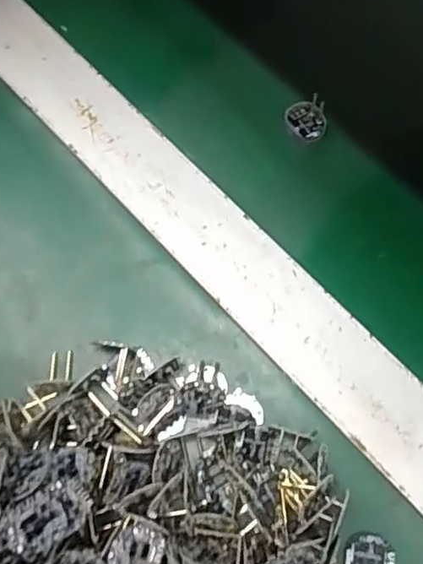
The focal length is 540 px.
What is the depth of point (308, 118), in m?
0.358
